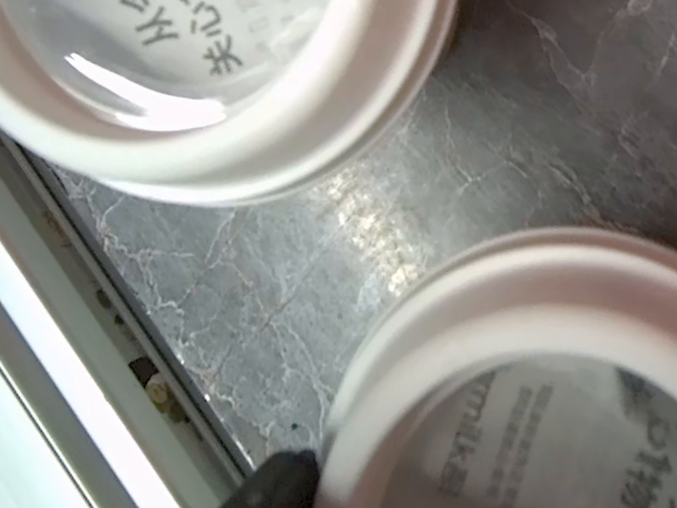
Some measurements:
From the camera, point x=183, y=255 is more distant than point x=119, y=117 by 9.0 cm.
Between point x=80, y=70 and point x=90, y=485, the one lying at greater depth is point x=90, y=485.
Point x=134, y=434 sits 21.0 cm from the camera.
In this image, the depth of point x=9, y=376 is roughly 21.9 cm.
